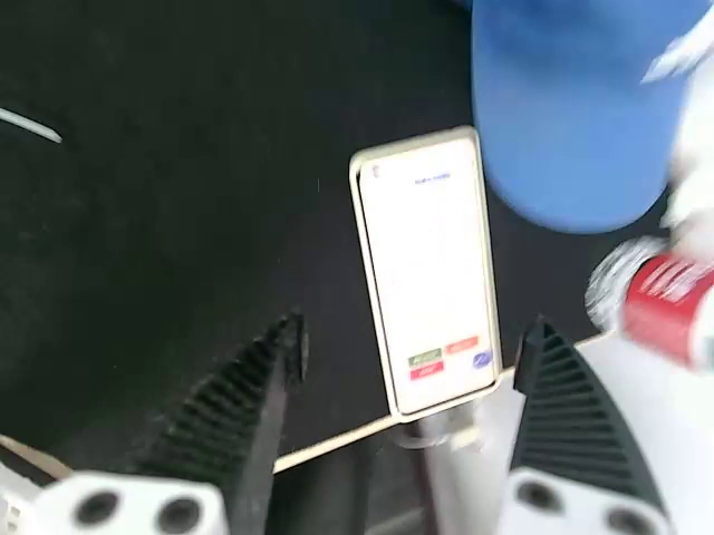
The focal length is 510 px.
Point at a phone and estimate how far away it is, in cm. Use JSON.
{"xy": [430, 268], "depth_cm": 30.5}
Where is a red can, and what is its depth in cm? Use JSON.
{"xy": [664, 307], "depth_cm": 29.1}
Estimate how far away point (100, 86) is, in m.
0.233
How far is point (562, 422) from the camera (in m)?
0.091
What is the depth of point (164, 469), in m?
0.084
